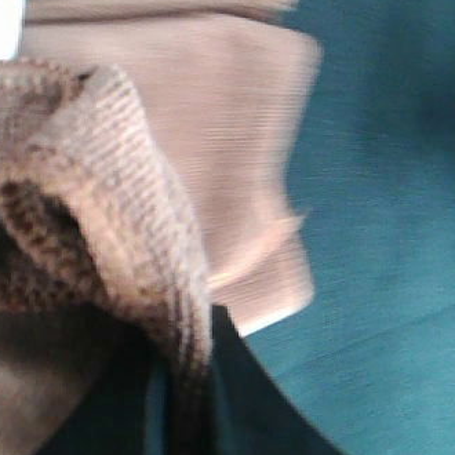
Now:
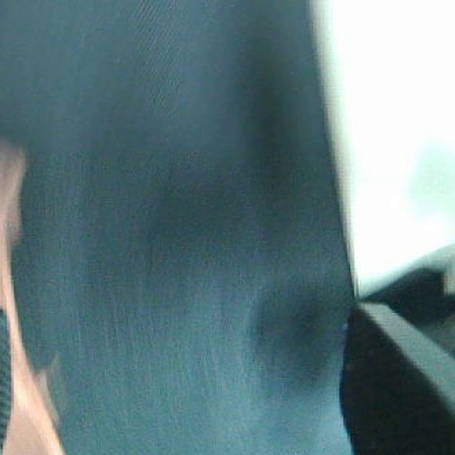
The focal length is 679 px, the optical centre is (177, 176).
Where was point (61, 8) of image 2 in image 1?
out of view
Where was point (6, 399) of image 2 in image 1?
on the gripper
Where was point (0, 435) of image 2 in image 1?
on the gripper
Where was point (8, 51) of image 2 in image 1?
out of view
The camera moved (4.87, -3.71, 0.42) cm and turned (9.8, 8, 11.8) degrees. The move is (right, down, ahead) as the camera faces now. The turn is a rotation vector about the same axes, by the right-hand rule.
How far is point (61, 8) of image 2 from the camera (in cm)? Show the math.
In image 1: out of view, so can't triangulate
Depth by eye ≈ 29.0 cm
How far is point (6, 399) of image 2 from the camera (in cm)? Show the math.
In image 1: it moves with the camera, so can't triangulate
Depth by eye ≈ 11.7 cm
